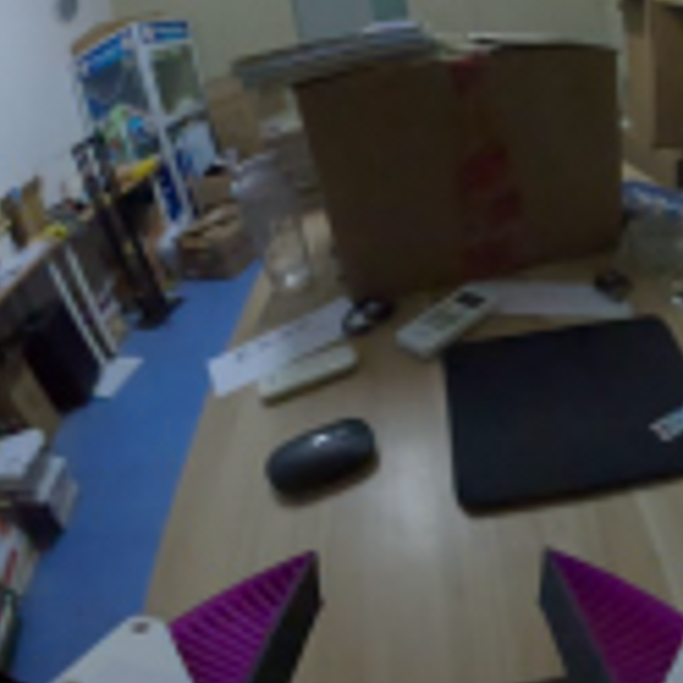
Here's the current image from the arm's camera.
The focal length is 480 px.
Depth order question: does the surface at x=167, y=223 come after the surface at x=333, y=415 going away from the camera? Write 1 for yes and 0 for no.
Answer:
1
Is the surface at x=437, y=344 in front of the surface at x=41, y=333, as seen from the camera? Write 1 for yes and 0 for no.
Answer:
1
Which one's further back, the surface at x=245, y=498 or the surface at x=603, y=2?
Answer:
The surface at x=603, y=2 is further away.
depth from camera for the surface at x=531, y=360
Answer:
463 millimeters.
Please estimate how far the surface at x=437, y=344 lies from the surface at x=603, y=2.
Answer:
My estimate is 3671 millimeters.
how far the surface at x=531, y=360 from the surface at x=245, y=498
Answer:
The distance is about 313 millimeters.
How far apart, point to point, are the surface at x=167, y=223 and the surface at x=333, y=415?
Answer:
Approximately 2974 millimeters.
